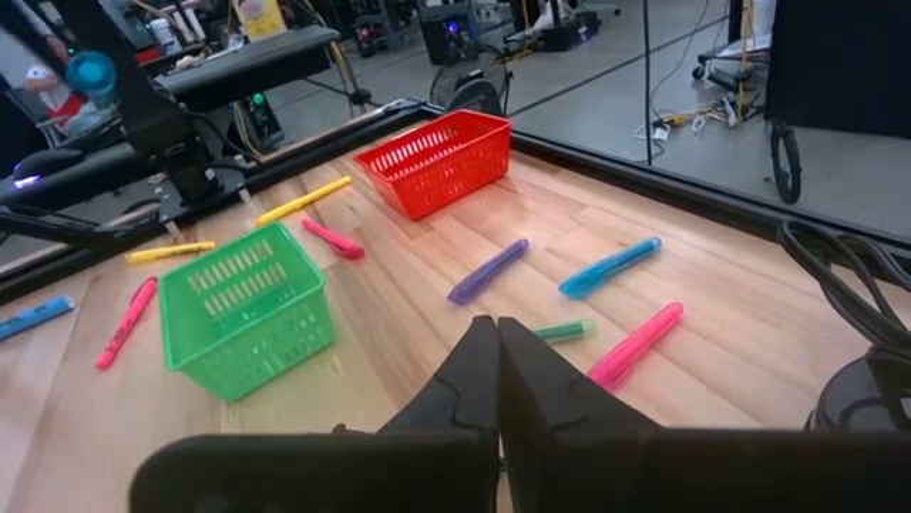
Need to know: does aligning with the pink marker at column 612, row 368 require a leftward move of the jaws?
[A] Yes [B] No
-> B
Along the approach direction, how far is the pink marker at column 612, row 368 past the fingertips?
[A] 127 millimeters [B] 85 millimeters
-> A
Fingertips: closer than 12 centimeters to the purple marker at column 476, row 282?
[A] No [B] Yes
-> A
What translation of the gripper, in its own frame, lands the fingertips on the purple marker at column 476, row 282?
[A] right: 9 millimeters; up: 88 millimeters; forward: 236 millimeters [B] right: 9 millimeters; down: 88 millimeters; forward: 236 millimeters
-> B
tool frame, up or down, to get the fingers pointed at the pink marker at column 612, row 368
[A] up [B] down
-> B
